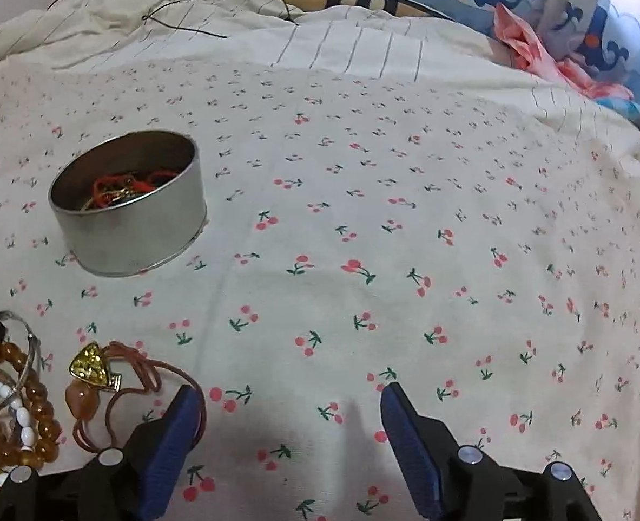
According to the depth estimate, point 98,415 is 116 mm from the camera.
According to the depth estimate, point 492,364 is 154 mm from the camera.
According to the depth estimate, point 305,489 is 108 mm from the camera.
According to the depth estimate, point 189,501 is 97 mm from the camera.
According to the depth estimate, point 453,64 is 489 mm from the camera.
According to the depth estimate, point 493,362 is 155 mm from the camera.
